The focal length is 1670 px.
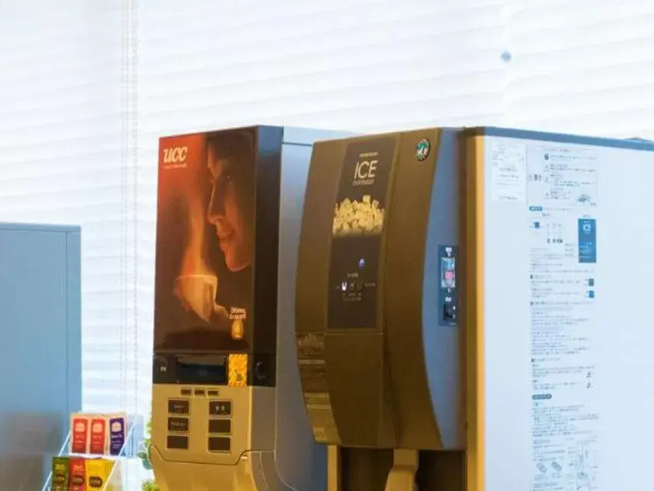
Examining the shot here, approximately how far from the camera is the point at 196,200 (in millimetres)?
2628

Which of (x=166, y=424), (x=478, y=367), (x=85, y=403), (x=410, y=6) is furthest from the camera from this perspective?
(x=85, y=403)

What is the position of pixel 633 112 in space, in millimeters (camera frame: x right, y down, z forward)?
(512, -222, 2801)

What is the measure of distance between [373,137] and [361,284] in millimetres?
210

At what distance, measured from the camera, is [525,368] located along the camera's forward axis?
2.23m

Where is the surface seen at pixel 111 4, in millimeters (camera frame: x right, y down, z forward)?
(-495, -550, 3889)

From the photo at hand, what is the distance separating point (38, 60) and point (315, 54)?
95cm

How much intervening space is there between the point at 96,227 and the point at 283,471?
1.47 m

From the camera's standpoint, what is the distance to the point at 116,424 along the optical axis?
335 centimetres

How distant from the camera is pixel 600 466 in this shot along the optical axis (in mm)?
2316

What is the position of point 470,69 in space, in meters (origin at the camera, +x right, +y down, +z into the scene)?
(0.26, -0.32, 3.09)

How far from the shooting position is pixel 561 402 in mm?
2267

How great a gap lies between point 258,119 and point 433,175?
1.36m

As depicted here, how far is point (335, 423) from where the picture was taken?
7.47 feet

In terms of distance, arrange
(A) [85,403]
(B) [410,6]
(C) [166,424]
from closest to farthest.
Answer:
(C) [166,424] < (B) [410,6] < (A) [85,403]

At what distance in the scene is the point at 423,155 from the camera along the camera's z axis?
2205 mm

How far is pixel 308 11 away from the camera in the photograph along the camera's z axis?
3.43 meters

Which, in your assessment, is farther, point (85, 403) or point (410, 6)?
point (85, 403)

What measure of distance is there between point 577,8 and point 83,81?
1.45 metres

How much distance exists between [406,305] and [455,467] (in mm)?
238

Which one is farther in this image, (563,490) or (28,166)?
(28,166)

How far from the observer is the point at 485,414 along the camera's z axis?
217 centimetres

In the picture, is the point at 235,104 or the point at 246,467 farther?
the point at 235,104
